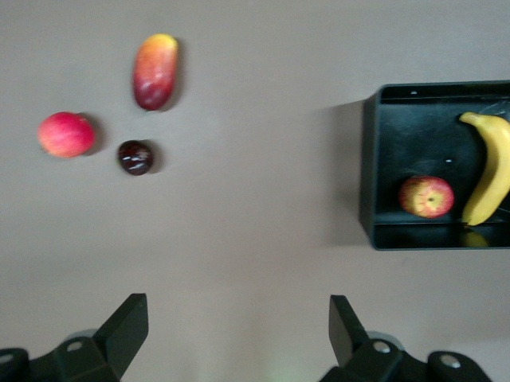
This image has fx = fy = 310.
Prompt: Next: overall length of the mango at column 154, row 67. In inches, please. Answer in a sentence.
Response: At its longest, the mango at column 154, row 67 measures roughly 4.6 in.

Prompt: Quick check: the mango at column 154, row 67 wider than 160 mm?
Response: no

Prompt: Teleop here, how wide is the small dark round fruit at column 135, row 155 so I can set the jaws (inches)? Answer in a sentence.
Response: The estimated width of the small dark round fruit at column 135, row 155 is 2.4 in.

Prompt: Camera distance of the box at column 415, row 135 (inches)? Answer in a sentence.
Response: The estimated depth of the box at column 415, row 135 from the camera is 20.8 in.

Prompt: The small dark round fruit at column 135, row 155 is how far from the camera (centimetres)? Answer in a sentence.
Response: The small dark round fruit at column 135, row 155 lies at roughly 50.7 cm from the camera.

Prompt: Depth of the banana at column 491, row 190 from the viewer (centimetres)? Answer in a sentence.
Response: From where the picture was taken, the banana at column 491, row 190 is about 50.6 cm away.

